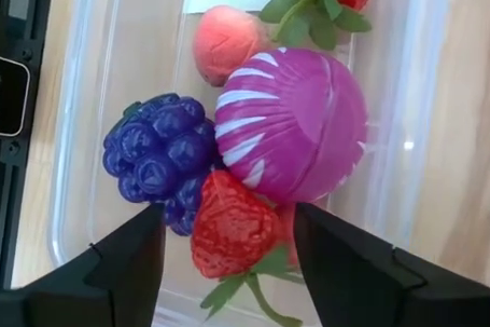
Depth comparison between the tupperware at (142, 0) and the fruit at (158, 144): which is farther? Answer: tupperware
